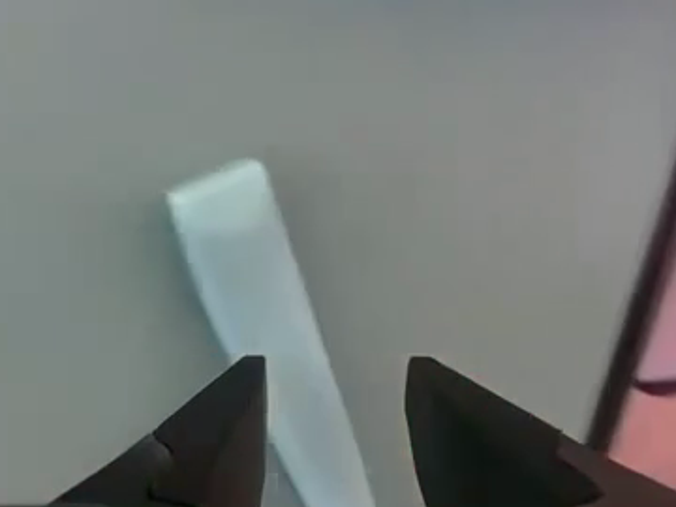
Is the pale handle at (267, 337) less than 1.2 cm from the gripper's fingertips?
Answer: no
